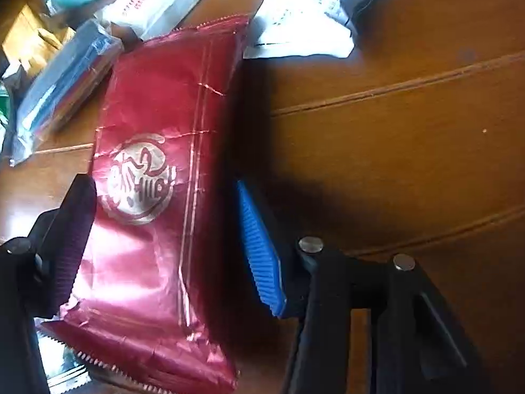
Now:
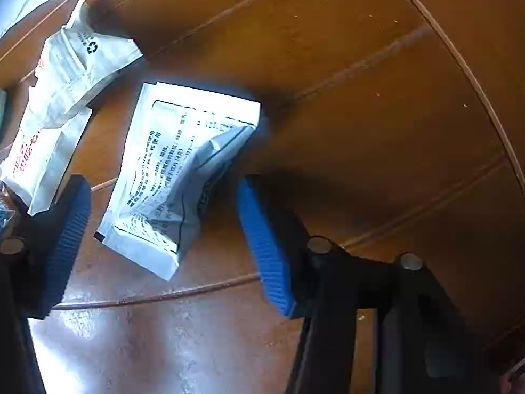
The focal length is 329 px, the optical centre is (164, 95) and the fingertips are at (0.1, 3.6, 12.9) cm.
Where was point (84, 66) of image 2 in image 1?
out of view
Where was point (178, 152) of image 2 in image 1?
out of view
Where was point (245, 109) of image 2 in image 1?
out of view
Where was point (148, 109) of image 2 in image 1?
out of view
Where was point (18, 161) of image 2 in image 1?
out of view
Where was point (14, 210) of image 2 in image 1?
[116, 39]
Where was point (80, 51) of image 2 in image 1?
out of view
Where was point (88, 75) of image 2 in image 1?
out of view
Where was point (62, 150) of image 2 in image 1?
out of view
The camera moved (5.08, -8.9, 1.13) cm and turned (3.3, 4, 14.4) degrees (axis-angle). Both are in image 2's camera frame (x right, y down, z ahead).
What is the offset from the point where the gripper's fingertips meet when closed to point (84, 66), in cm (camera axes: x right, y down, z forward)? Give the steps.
Same point in image 1: out of view, so can't triangulate
Depth by eye ~ 15.3 cm
Right of the camera = (x - centre x) * depth / focal length = (84 - 164) * 15.3 / 329 = -3.7 cm
Down from the camera = (y - centre y) * depth / focal length = (66 - 95) * 15.3 / 329 = -1.3 cm
Offset = (right, down, depth) - fingertips = (-3.7, -1.3, 15.3) - (0.1, 3.6, 12.9) = (-3.8, -4.9, 2.4) cm
Between the fingers? no
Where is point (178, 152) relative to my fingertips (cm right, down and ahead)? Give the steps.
Same point in image 1: out of view, so can't triangulate
Depth by eye ~ 14.1 cm
Right of the camera = (x - centre x) * depth / focal length = (178 - 164) * 14.1 / 329 = 0.6 cm
Down from the camera = (y - centre y) * depth / focal length = (152 - 95) * 14.1 / 329 = 2.4 cm
Offset = (right, down, depth) - fingertips = (0.6, 2.4, 14.1) - (0.1, 3.6, 12.9) = (0.5, -1.2, 1.2) cm
Between the fingers? maybe
